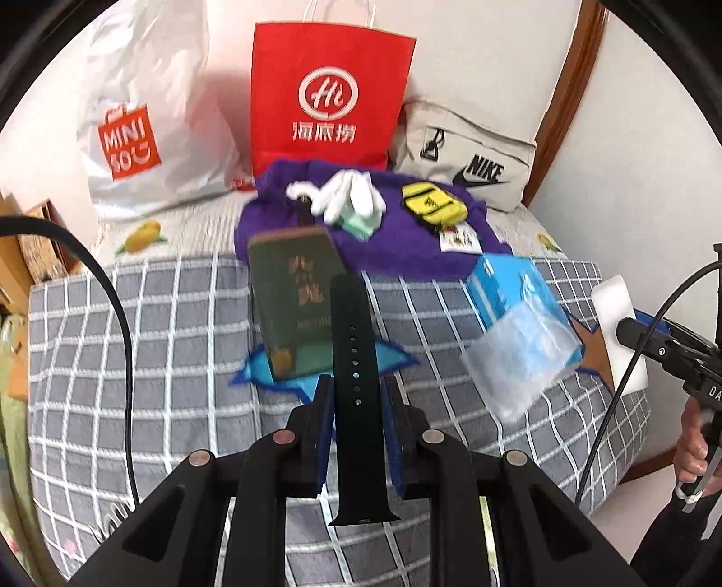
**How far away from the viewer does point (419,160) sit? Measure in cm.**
41.7 centimetres

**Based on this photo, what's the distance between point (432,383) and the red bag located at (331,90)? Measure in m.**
0.399 metres

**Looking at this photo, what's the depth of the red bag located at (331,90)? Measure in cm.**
30.0 centimetres

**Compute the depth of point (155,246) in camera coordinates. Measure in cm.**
28.3 centimetres

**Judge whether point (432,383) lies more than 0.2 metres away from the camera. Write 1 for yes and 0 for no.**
1

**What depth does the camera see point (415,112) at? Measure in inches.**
15.1 inches

